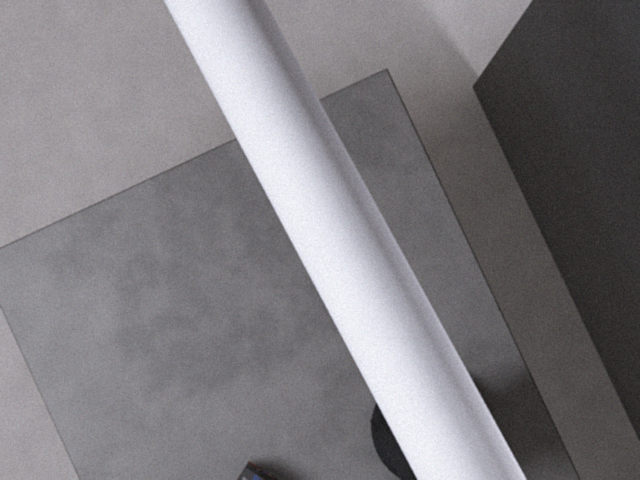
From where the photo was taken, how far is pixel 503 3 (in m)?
2.726

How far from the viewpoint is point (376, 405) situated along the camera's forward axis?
1799 millimetres

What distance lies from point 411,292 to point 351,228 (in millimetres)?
71

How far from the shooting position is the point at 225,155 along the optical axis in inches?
72.49

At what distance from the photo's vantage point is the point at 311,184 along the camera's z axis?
130.5cm

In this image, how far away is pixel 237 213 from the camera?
183.9 cm

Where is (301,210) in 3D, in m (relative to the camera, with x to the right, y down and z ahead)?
(-0.015, -0.024, 1.307)

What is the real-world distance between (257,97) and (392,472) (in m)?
0.619

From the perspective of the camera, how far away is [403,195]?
1839 mm

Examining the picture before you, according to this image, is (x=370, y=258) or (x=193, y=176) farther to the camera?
(x=193, y=176)

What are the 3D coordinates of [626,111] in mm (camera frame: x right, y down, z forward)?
(331, -139, 1725)

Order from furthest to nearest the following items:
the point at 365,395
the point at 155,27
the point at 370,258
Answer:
the point at 155,27 > the point at 365,395 > the point at 370,258

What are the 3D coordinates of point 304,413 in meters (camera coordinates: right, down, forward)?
(-0.018, 0.199, 1.830)

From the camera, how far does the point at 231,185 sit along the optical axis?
1.840 metres

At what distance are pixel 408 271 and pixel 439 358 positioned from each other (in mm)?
79

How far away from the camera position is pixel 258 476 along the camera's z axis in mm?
1758

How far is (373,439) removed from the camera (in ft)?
5.895

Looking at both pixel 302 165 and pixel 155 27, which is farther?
pixel 155 27

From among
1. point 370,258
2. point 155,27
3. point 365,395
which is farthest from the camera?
point 155,27

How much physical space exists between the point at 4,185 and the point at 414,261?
43.19 inches

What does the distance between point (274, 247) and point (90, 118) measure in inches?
38.17

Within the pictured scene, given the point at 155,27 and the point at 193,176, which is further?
the point at 155,27

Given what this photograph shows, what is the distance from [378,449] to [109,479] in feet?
1.019
